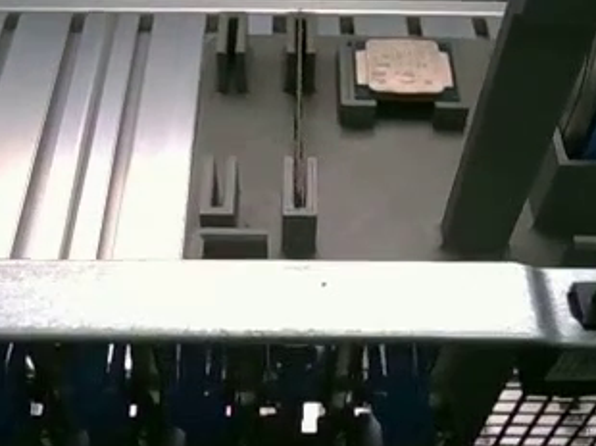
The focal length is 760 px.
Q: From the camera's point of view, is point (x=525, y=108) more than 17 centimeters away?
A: Yep.
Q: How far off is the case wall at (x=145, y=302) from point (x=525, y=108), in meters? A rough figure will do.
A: 0.21 meters.
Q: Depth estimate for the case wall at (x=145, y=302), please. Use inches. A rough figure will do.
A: 5 inches.
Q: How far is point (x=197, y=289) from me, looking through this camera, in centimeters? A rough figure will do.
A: 13 centimeters.
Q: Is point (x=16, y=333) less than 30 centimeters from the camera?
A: Yep.
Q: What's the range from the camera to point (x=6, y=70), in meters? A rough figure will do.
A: 0.44 meters.
